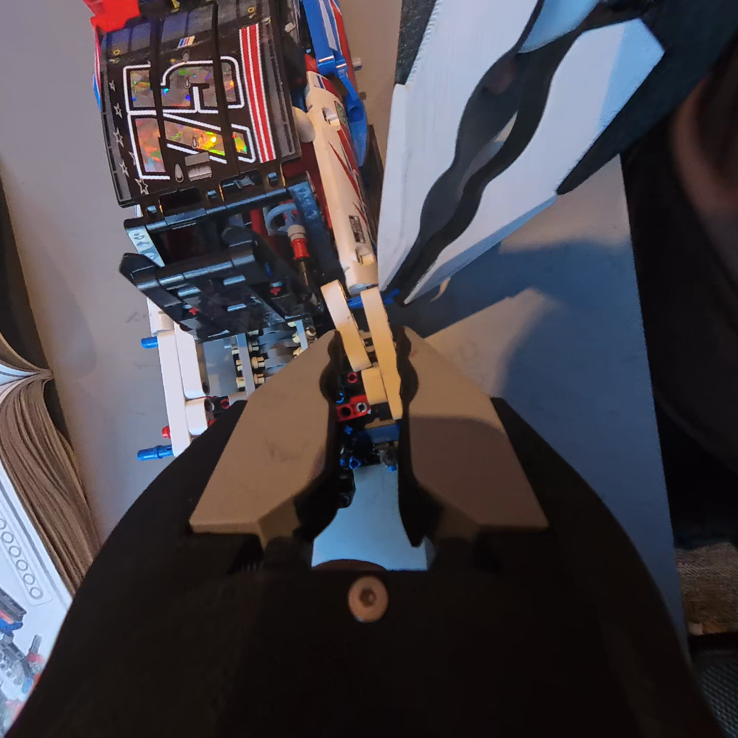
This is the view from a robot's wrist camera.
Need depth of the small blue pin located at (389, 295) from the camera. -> ~138mm.
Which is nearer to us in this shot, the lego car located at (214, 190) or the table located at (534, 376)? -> The lego car.
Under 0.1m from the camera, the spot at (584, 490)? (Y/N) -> Y.
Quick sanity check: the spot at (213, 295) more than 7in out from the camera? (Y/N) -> N.
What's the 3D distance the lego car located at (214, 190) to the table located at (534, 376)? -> ~166mm.
